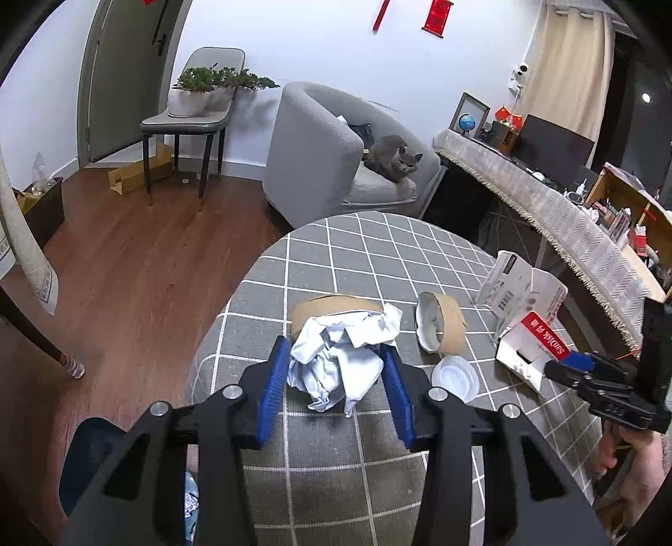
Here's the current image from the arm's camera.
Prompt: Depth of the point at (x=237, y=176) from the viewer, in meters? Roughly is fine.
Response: ~1.46 meters

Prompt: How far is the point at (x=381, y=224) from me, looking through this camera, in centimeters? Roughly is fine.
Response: ~32 centimeters

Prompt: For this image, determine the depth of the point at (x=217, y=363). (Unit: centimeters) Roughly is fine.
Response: ~13 centimeters

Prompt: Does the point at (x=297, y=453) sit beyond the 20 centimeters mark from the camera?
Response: no

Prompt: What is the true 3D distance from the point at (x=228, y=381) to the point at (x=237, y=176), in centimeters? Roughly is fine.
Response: ~161 centimeters

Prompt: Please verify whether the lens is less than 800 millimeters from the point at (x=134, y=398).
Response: yes

